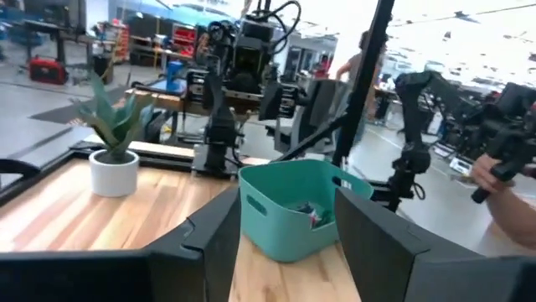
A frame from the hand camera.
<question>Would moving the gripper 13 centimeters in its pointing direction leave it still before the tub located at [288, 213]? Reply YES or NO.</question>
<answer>YES</answer>
